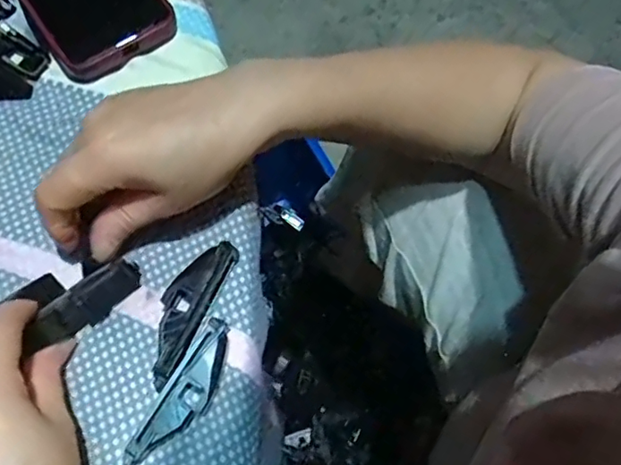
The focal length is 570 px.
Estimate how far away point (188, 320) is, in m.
0.29
